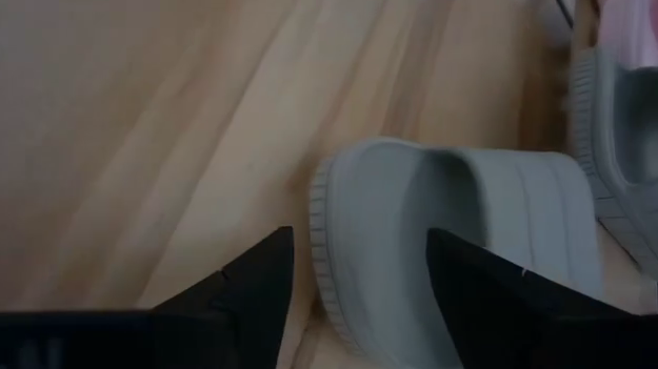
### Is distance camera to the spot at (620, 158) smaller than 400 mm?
Yes.

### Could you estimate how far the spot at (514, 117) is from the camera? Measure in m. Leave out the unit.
0.277

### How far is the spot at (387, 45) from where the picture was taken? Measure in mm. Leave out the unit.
186

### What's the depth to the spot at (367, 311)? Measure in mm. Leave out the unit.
118

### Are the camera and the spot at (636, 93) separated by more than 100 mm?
Yes.

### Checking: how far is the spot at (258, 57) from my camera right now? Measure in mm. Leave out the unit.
135

